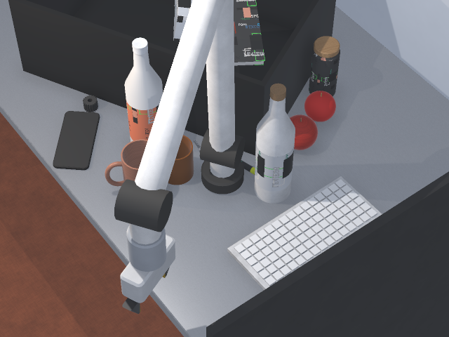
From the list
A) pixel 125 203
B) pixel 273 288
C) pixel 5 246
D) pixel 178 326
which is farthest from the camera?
pixel 5 246

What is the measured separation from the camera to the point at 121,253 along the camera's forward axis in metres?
2.07

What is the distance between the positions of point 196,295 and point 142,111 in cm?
39.2

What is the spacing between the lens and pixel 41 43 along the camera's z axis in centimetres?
228.1

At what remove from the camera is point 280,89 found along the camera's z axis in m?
1.94

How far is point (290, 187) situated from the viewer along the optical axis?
2143 millimetres

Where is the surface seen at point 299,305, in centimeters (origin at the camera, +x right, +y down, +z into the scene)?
(14.1, 25.4, 194.1)

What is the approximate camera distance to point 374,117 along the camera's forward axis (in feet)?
7.54

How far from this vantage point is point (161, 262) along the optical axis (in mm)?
1754

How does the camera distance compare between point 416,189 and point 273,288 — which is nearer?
point 273,288

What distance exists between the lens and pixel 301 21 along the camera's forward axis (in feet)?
7.13

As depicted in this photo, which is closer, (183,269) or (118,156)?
(183,269)

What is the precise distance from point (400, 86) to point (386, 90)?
0.04 m

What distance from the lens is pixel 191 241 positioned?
208.7cm

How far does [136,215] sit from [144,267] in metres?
0.14

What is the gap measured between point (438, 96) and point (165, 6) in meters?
0.69

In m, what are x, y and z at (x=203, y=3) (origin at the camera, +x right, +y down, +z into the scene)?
(-0.035, -0.269, 1.698)
